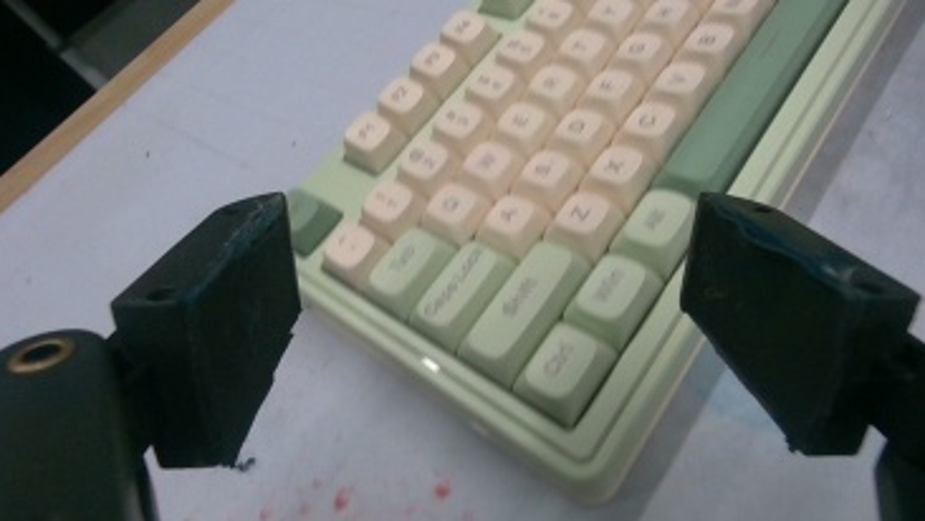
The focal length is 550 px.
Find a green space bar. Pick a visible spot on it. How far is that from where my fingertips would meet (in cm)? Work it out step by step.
Where the fingertips would meet: pixel (487, 240), depth ≈ 10.8 cm
Green space bar: pixel (716, 142), depth ≈ 15.4 cm
Ahead = object depth − fingertip depth = 15.4 − 10.8 = 4.6 cm
Right of the fingertips ≈ 6.7 cm
Down from the fingertips ≈ -2.9 cm
Straight-line distance = √(ahead² + right² + down²) = √(4.6² + 6.7² + (-2.9)²) = 8.6 cm
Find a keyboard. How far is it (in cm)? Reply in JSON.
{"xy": [628, 84], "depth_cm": 17.4}
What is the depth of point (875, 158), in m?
0.165
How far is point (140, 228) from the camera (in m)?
0.274
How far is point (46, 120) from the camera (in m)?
1.368
